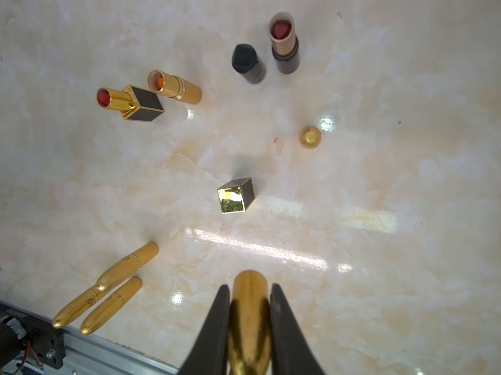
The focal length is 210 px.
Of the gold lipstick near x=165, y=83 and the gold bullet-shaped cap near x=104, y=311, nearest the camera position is the gold lipstick.
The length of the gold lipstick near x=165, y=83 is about 5.4 cm.
